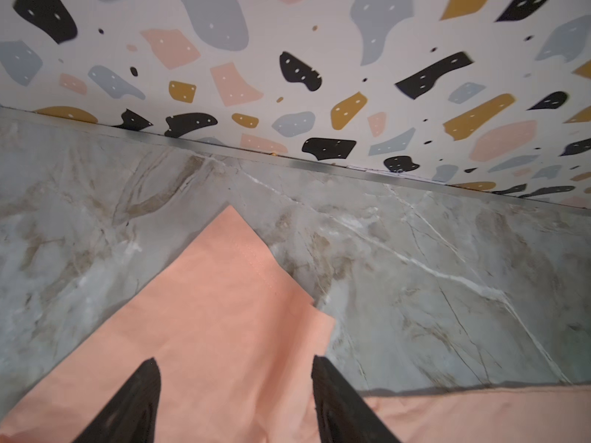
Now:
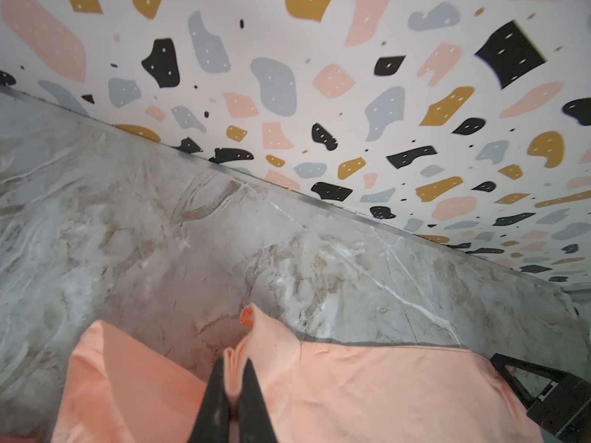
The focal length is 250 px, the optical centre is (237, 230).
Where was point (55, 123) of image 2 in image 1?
out of view
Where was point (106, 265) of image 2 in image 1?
[31, 291]
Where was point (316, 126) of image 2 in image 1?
[285, 57]
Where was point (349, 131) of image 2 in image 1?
[334, 55]
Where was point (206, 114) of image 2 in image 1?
[133, 70]
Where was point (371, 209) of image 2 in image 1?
[386, 162]
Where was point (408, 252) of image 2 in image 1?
[439, 210]
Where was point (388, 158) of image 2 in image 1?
[398, 86]
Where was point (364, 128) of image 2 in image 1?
[355, 44]
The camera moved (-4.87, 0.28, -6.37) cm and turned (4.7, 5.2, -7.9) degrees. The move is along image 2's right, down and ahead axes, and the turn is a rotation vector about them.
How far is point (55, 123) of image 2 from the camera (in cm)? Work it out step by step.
Match in image 1: out of view, so can't triangulate
Depth by eye ~ 24.2 cm
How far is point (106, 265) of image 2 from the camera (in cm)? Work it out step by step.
Match in image 1: (31, 291)
Lens distortion: small
With the camera's turn undone = (31, 291) rotated by (-4.7, -5.2, 7.9) degrees = (-24, 286)
Parallax in x = -24 - 106 = -130 px
Pixels from centre = -24 - 237 = -261 px
Depth = (focal length * move right - pixels from centre * move ahead) / parallax = (250 * (-4.87) - (-261) * (-6.37)) / (-130) = (-1217.5 - 1662.57) / (-130) = -2880.07 / (-130) = 22.2 cm
